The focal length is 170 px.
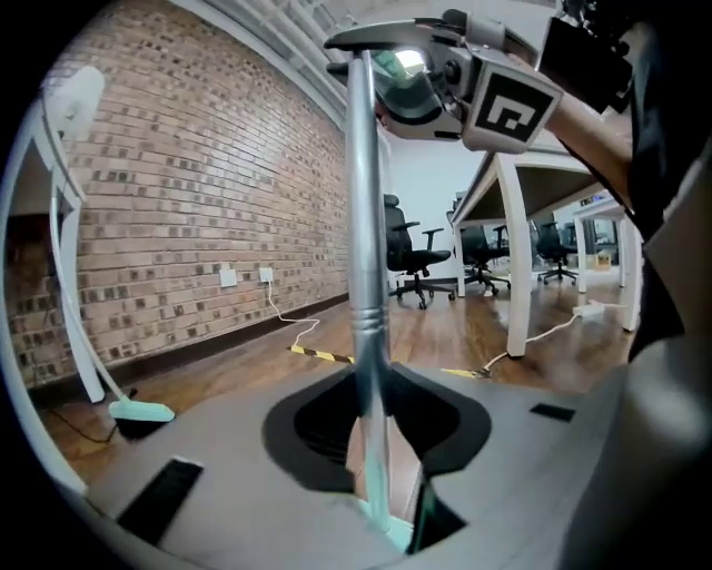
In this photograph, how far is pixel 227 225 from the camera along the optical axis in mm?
744

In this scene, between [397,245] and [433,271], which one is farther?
[433,271]

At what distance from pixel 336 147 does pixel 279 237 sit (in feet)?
4.924

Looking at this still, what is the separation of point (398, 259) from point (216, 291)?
49.89 inches

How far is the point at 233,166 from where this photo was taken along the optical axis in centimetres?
72.4

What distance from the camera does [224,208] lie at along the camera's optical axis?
717mm

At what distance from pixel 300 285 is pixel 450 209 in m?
2.175

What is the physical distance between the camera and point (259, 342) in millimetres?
823

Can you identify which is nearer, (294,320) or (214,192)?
(214,192)

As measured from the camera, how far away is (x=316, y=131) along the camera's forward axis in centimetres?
138.0

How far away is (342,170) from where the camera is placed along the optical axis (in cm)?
184.8

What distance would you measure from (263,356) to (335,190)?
1707mm

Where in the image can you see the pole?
(366,224)

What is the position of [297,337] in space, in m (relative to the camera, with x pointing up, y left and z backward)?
(-0.322, 0.356, -0.878)

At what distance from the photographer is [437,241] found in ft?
7.257

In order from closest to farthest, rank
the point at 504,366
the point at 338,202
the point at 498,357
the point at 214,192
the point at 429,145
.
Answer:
the point at 504,366 < the point at 498,357 < the point at 214,192 < the point at 338,202 < the point at 429,145

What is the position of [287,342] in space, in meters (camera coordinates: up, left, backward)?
(-0.334, 0.397, -0.831)

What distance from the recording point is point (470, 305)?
114.3cm
